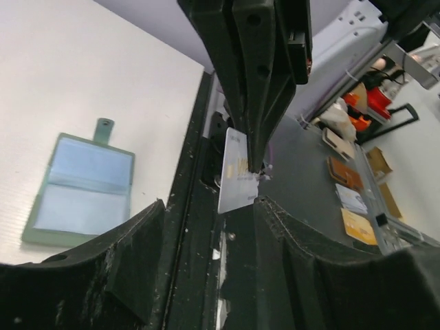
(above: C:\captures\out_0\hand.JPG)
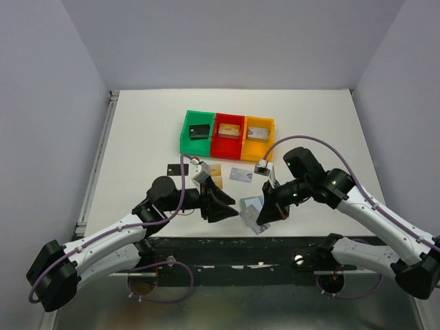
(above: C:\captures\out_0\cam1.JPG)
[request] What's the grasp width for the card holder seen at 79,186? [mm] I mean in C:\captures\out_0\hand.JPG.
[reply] Somewhere near 107 millimetres.
